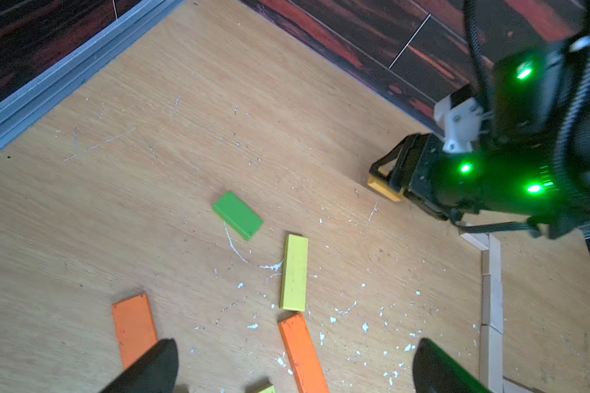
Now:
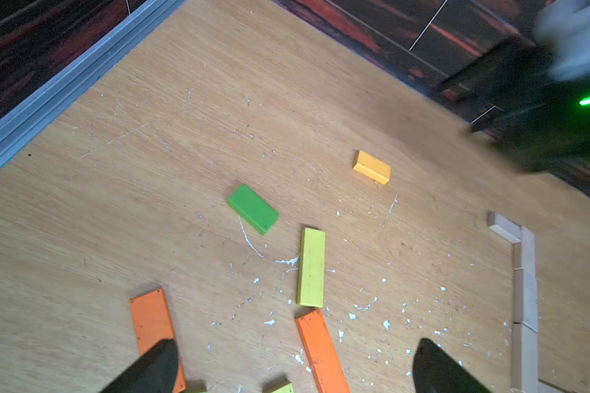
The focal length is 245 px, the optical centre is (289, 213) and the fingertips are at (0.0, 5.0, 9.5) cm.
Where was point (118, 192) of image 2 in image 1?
[102, 197]
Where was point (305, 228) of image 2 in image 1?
[288, 234]
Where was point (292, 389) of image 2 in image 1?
[274, 391]
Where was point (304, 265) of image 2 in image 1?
[287, 270]
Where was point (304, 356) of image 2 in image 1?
[286, 358]
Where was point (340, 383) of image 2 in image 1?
[320, 385]
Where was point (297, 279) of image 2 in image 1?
[281, 284]
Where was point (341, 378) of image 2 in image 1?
[321, 379]
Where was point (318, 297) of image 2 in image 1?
[301, 301]
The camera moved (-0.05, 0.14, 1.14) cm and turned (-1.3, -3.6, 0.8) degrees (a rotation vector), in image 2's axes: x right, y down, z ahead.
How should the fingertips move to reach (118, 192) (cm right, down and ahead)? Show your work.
In image 1: (102, 197)
Lens distortion: small
Corrected for the turn = (102, 197) rotated by (1.3, 3.6, -0.8) degrees = (125, 195)
Parallax in x = 125 - 118 = 7 px, too small to triangulate
Estimated depth ~ 27.1 cm
Right of the camera ~ -19.0 cm
Down from the camera ~ -2.1 cm
Offset = (right, down, depth) - fingertips = (-19.0, -2.1, 27.1) - (0.0, 5.0, 9.5) = (-19.0, -7.1, 17.6) cm
Between the fingers? no
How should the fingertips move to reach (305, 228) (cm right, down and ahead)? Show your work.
In image 1: (288, 234)
Lens distortion: small
Corrected for the turn = (288, 234) rotated by (1.3, 3.6, -0.8) degrees = (304, 228)
Parallax in x = 304 - 305 = -1 px, too small to triangulate
Estimated depth ~ 31.1 cm
Right of the camera = (x - centre x) * depth / focal length = (305 - 289) * 31.1 / 245 = 2.0 cm
Down from the camera = (y - centre y) * depth / focal length = (228 - 213) * 31.1 / 245 = 1.9 cm
Offset = (right, down, depth) - fingertips = (2.0, 1.9, 31.1) - (0.0, 5.0, 9.5) = (2.0, -3.1, 21.6) cm
Between the fingers? no
